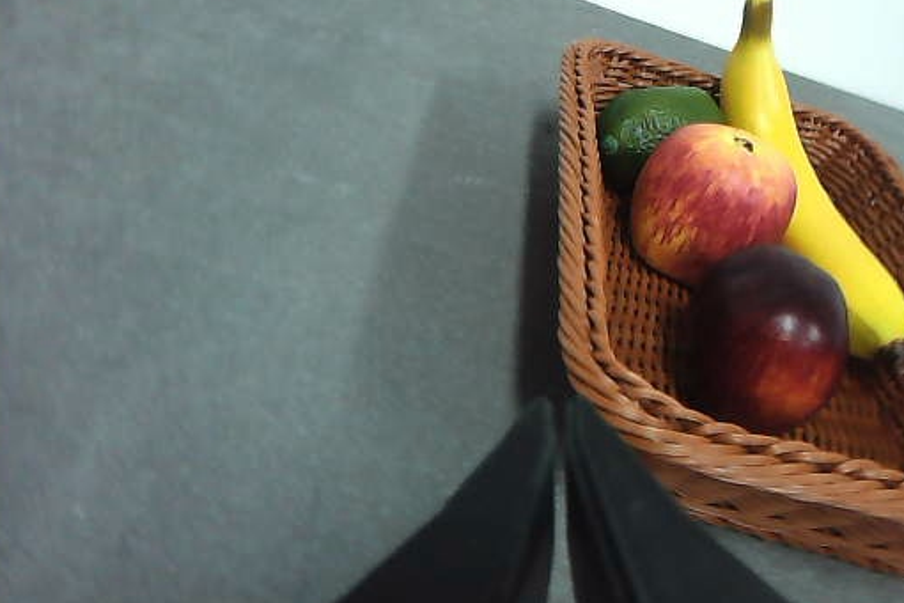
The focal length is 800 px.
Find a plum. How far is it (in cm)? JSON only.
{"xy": [773, 336], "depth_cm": 27.2}
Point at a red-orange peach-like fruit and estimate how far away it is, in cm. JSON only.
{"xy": [708, 201], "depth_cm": 33.5}
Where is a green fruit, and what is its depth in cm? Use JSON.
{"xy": [649, 128], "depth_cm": 39.0}
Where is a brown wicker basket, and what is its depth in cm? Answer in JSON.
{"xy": [601, 336], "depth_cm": 23.5}
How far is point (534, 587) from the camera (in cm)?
9.9
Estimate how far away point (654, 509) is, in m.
0.088
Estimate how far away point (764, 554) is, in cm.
27.3
